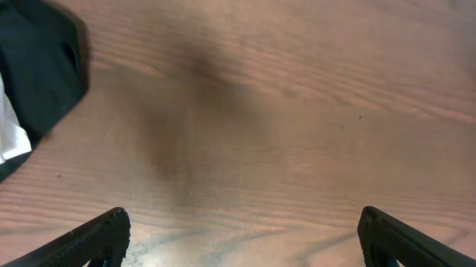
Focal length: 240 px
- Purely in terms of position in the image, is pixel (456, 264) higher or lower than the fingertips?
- Lower.
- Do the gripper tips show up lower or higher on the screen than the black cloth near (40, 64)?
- Lower.
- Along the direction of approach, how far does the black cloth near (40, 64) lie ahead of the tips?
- Roughly 17.1 cm.
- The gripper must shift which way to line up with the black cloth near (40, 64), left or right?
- Left.
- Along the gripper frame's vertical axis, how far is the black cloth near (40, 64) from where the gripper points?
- 3.0 cm up.
